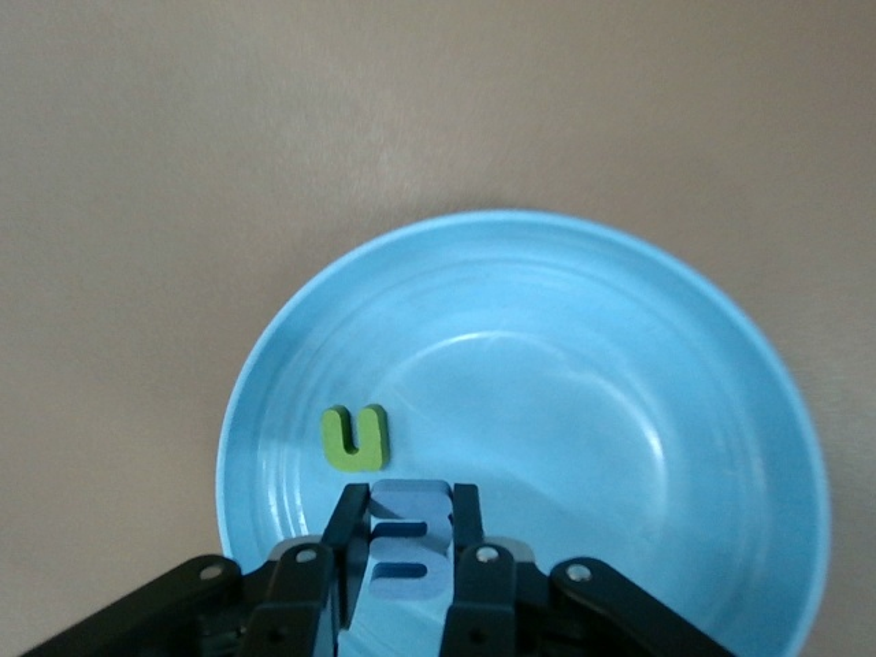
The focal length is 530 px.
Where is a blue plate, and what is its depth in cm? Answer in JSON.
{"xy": [552, 366], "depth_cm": 18.8}
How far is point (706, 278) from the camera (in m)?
0.185
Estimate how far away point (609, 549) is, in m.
0.191
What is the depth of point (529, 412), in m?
0.192
